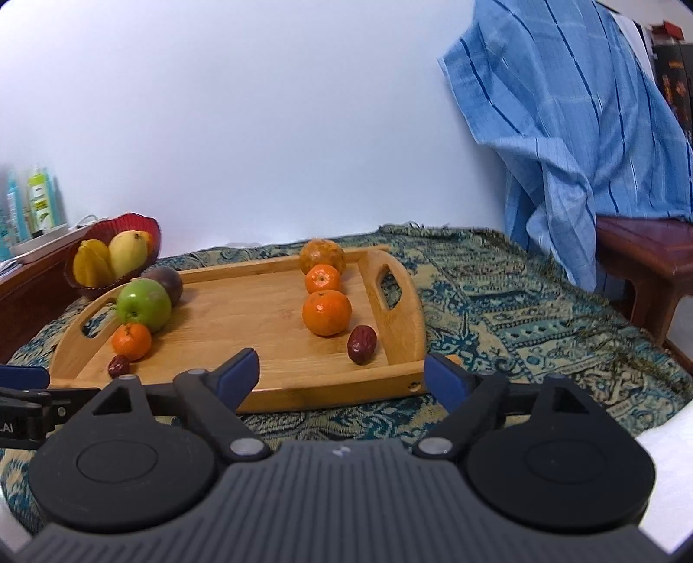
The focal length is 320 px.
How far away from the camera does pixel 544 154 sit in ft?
1.44

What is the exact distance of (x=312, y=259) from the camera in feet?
1.14

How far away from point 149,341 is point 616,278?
703 mm

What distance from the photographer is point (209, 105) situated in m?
0.59

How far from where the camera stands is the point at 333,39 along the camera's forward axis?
0.55 m

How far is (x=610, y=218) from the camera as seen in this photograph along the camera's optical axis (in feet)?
1.61

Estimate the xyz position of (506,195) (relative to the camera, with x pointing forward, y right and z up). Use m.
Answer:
(0.639, 0.365, 0.182)

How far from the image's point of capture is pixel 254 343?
0.882 feet

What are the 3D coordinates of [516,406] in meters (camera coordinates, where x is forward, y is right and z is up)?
(0.082, 0.052, -0.039)

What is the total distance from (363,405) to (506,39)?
71.4 cm

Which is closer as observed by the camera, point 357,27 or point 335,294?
point 335,294

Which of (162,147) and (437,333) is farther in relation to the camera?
(162,147)

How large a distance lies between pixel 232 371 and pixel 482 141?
62.7cm

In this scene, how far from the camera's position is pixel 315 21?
1.750 feet

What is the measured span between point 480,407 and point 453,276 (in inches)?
12.38

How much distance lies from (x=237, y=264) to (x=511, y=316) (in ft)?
1.10

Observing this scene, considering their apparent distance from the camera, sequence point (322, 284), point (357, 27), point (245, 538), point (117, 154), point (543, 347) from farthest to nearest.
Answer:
point (117, 154), point (357, 27), point (322, 284), point (543, 347), point (245, 538)

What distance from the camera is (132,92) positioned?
1.833 ft

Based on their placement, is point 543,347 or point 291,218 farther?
point 291,218

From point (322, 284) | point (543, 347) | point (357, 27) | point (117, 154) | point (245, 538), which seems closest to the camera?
point (245, 538)

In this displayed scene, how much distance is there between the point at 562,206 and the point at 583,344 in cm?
30.7

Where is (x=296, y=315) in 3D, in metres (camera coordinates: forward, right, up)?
(0.307, -0.044, -0.037)

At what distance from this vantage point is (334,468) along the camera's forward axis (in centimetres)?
5.1
